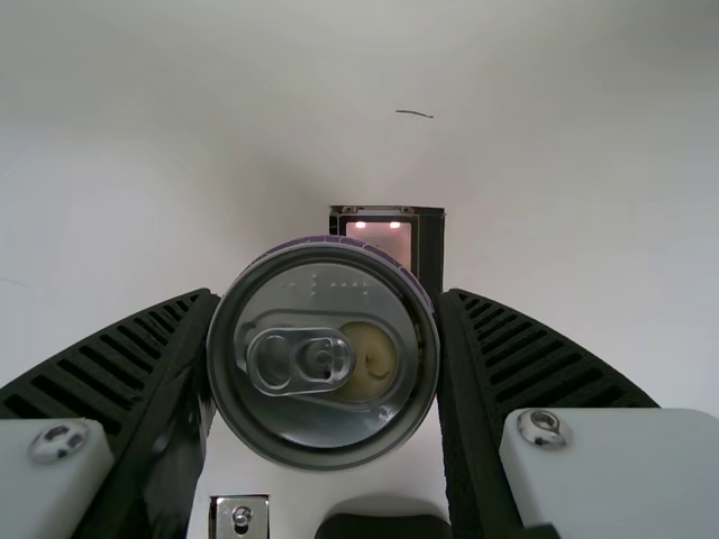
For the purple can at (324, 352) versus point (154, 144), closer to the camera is the purple can at (324, 352).
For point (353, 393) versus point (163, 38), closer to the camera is point (353, 393).
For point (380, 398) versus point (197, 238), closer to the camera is point (380, 398).
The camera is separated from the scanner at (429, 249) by 272mm.
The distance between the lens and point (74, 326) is 267mm.
